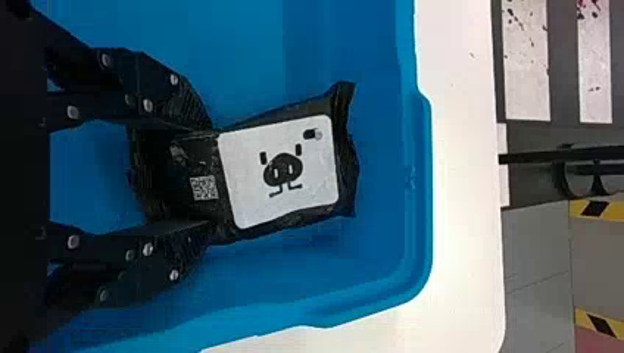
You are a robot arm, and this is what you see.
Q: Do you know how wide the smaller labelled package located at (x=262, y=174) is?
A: 7 cm
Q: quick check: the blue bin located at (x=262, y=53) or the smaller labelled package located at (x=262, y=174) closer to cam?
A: The smaller labelled package
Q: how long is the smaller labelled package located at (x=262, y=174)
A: 12 cm
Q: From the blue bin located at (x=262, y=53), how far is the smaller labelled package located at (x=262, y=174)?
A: 9 cm
